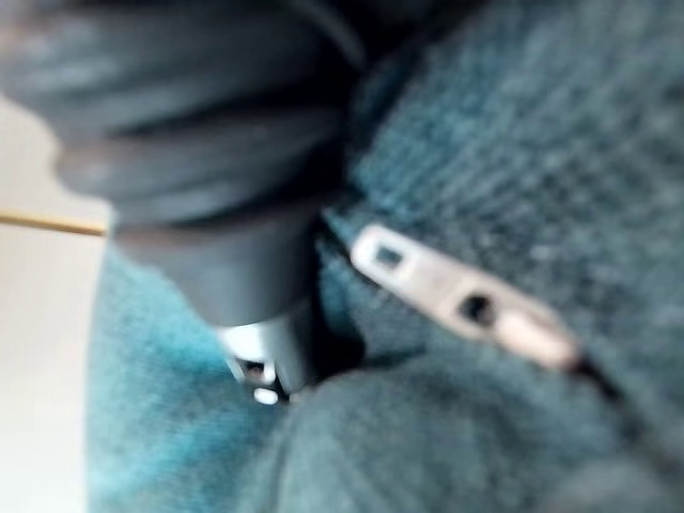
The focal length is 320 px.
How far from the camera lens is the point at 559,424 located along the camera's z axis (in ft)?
0.15

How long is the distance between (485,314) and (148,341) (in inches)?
3.31

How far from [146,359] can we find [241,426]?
0.106ft

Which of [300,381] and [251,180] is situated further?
[300,381]

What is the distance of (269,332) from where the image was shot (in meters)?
0.07

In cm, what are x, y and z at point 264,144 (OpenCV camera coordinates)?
(-1.1, -2.0, 5.3)

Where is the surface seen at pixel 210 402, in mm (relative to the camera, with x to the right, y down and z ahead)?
(-33, 36, 87)

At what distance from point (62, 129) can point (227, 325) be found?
4.4 centimetres

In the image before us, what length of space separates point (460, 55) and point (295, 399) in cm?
7.7

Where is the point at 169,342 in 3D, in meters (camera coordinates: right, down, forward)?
(-0.044, 0.020, 0.087)

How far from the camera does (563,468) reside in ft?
0.14

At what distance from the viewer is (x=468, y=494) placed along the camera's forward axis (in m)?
0.05

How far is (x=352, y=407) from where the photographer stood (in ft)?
0.20

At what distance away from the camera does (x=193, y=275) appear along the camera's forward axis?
0.198 ft

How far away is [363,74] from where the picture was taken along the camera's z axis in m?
0.06

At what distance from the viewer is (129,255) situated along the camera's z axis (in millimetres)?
61

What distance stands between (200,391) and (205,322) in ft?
0.09

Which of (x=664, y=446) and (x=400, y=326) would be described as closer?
(x=664, y=446)

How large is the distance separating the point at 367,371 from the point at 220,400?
44mm

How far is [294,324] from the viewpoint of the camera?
7.2 cm

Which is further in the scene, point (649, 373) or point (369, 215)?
point (369, 215)
